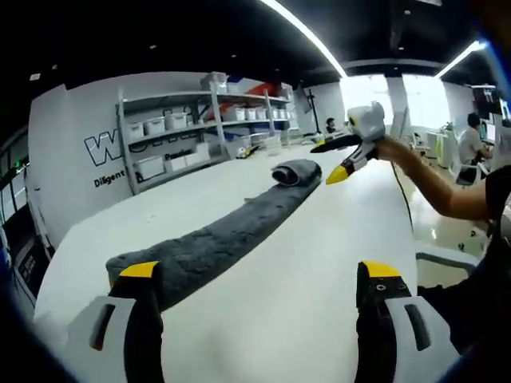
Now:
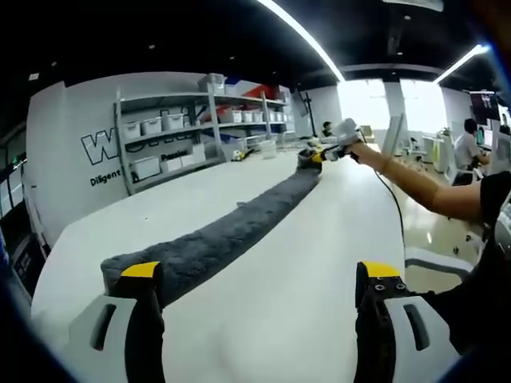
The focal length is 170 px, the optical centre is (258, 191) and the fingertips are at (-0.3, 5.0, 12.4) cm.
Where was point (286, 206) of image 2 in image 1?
[295, 200]
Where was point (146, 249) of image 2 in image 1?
[154, 246]
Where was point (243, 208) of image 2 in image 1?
[252, 203]
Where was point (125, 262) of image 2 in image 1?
[131, 260]
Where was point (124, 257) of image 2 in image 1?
[130, 255]
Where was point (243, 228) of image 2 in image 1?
[253, 223]
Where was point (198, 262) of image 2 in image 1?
[208, 259]
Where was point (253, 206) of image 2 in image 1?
[262, 201]
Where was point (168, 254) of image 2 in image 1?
[177, 251]
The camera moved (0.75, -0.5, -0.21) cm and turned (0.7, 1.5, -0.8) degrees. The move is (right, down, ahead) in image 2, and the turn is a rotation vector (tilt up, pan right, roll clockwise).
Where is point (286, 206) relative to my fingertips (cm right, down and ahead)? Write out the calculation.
Match in image 1: (295, 200)
Lens distortion: small
Without the rotation = (295, 200) rotated by (-0.7, -1.5, 0.8) degrees = (290, 203)
Shift in x = 290 - 286 = 4 px, too small to triangulate
Depth by eye: about 34.8 cm
Right of the camera = (x - centre x) * depth / focal length = (286 - 258) * 34.8 / 170 = 5.7 cm
Down from the camera = (y - centre y) * depth / focal length = (206 - 191) * 34.8 / 170 = 3.1 cm
Offset = (right, down, depth) - fingertips = (5.7, 3.1, 34.8) - (-0.3, 5.0, 12.4) = (6.0, -1.9, 22.4) cm
Would the fingertips close on that exact spot? no
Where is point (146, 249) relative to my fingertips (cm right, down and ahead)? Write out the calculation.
Match in image 1: (154, 246)
Lens distortion: too large to triangulate
Depth by eye: about 19.9 cm
Right of the camera: about -16.5 cm
Down from the camera: about 8.6 cm
Offset = (right, down, depth) - fingertips = (-16.5, 8.6, 19.9) - (-0.3, 5.0, 12.4) = (-16.2, 3.6, 7.5) cm
Would the fingertips close on that exact spot? no
